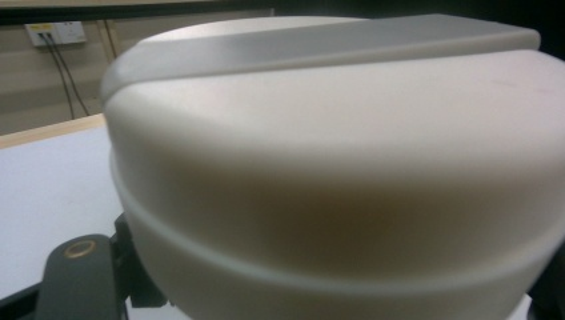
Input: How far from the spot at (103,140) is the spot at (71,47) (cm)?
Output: Approx. 113.2 centimeters.
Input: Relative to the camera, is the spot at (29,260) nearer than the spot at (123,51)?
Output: Yes.
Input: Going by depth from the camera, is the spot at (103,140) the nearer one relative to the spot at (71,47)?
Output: Yes.
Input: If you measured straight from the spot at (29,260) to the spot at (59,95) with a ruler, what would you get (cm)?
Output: Approx. 128.9 centimeters.
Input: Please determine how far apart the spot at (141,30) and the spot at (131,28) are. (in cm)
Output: Approx. 4.6 centimeters.
